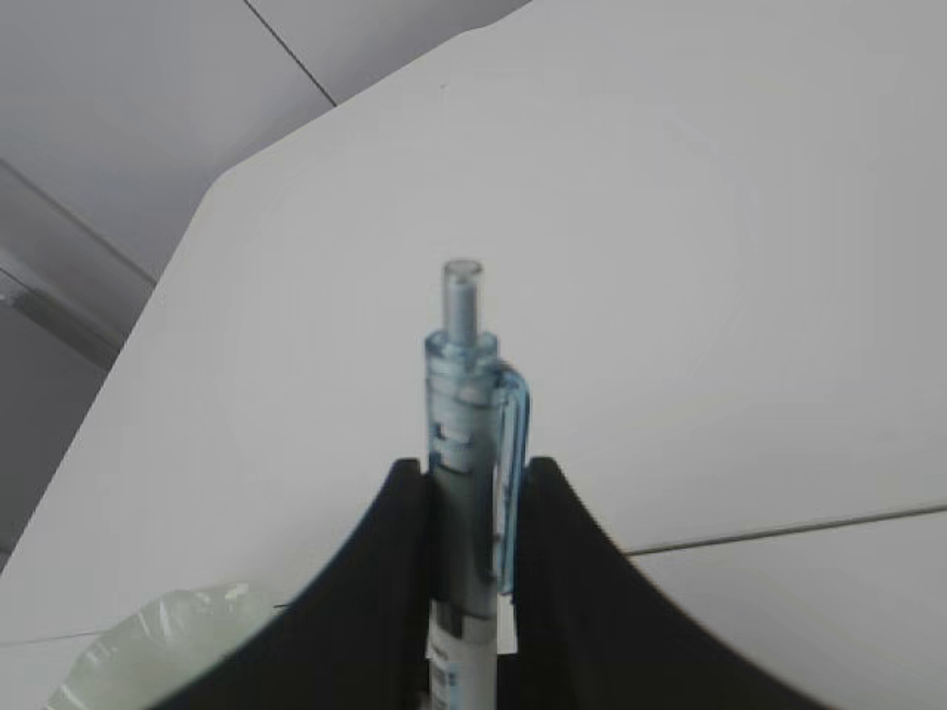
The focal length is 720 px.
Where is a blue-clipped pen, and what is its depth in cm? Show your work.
Pixel: (471, 445)
Endpoints: (437, 485), (520, 485)
Size in pixels = 520 - 437 = 83 px
Actual size ≈ 1.2 cm
Depth = focal length * actual size / size in pixels = 720 * 1.2 / 83 = 10.4 cm
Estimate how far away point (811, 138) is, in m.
0.39
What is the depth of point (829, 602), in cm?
25.1
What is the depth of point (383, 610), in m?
0.08
